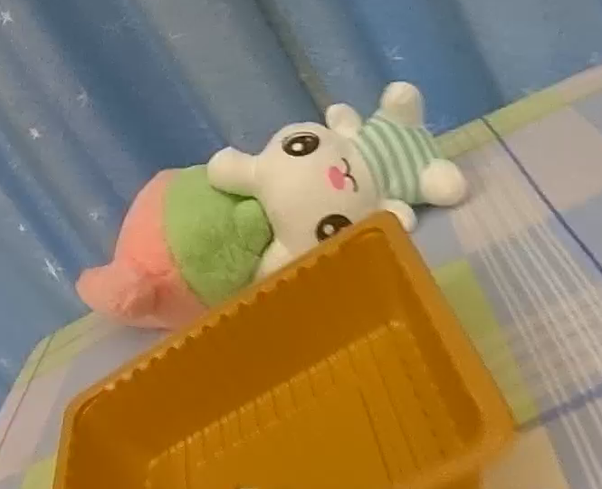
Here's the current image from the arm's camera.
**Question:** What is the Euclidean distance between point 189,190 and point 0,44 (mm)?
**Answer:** 360 millimeters

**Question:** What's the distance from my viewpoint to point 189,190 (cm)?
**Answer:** Point 189,190 sits about 57.0 centimeters away.

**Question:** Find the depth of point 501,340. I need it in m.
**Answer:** It's about 0.391 meters away.

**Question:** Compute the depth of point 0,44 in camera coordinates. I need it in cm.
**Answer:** About 72.2 centimeters.

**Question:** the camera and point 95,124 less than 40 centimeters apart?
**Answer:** No.

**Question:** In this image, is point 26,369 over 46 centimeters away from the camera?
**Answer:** Yes.

